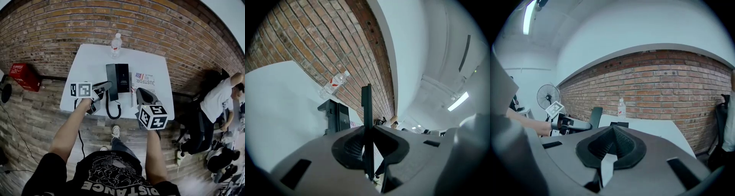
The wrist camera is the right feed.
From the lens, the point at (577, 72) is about 34.4 inches away.
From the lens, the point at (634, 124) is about 19.0 inches away.
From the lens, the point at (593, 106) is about 34.8 inches away.
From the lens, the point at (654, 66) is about 17.5 inches away.
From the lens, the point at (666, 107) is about 16.9 inches away.
